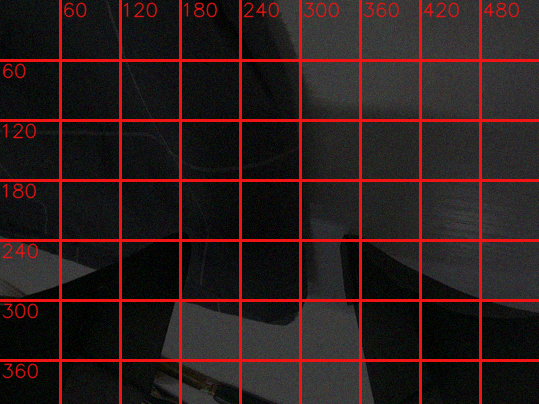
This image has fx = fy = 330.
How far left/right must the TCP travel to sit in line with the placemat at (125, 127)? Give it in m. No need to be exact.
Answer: Left: 0.06 metres
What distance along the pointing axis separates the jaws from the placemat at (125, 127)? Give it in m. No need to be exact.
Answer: About 0.03 metres
